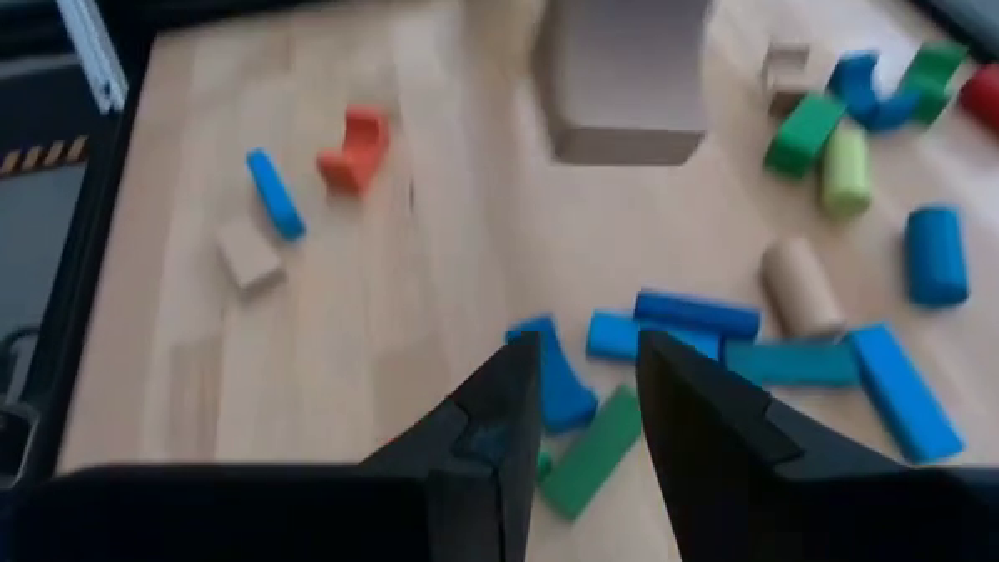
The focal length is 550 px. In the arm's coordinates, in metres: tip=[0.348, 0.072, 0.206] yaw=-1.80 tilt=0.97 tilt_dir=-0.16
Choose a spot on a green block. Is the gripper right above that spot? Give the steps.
Green block: pixel (580, 472)
Where the gripper would land: (591, 533)
Gap right in the picture ~ -0.004 m
Gap up in the picture ~ 0.028 m
Picture right, in the arm's axes = (cos(yaw), sin(yaw)) = (cos(-1.80), sin(-1.80)) = (-0.227, -0.974)
Picture up, in the arm's axes = (-sin(yaw), cos(yaw)) = (0.974, -0.227)
Move = gap right * picture right + gap up * picture up = -0.004 * (-0.227, -0.974) + 0.028 * (0.974, -0.227) = (0.028, -0.002) m
Goal = tip + move = (0.348, 0.072) + (0.028, -0.002) = (0.376, 0.070) m
Distance to move = sqrt(0.028**2 + (-0.002)**2) = 0.028 m
Lined up (within 0.02 m)? 0.028 >= 0.02, so no
